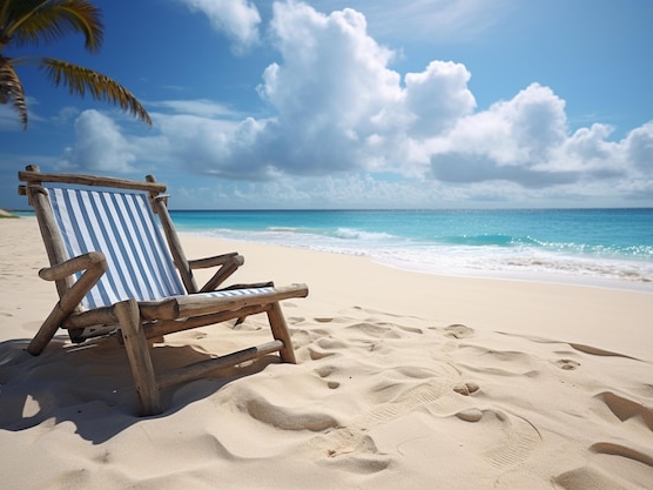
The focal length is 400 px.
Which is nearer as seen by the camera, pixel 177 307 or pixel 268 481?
pixel 268 481

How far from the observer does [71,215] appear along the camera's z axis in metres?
2.69

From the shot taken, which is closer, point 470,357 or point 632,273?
point 470,357

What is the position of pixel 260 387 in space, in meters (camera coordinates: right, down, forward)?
(-0.34, 0.72, 2.04)

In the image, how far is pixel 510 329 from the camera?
3393 millimetres

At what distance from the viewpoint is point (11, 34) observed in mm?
8202

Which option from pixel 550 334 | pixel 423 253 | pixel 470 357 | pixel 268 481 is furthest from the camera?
pixel 423 253

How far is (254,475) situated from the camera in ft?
4.57

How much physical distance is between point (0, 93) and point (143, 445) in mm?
9057

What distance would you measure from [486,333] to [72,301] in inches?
112

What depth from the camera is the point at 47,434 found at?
1644 millimetres

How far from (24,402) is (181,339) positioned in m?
1.09

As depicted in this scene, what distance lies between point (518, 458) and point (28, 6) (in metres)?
10.8

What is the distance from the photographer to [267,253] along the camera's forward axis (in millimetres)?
10168

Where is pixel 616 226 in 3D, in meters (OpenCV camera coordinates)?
(20.07, -1.30, 26.83)

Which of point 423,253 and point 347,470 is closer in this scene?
point 347,470

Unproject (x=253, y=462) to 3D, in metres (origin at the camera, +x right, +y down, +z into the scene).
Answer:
(-0.27, 0.79, 1.46)

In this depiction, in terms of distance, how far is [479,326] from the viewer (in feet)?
11.3

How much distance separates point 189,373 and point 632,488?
1.90 metres

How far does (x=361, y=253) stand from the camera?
1114 cm

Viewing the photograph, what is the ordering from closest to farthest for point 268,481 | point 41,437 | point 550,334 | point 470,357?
1. point 268,481
2. point 41,437
3. point 470,357
4. point 550,334

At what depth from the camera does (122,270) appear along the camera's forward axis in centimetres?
275

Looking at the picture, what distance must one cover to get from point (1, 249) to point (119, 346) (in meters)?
8.04
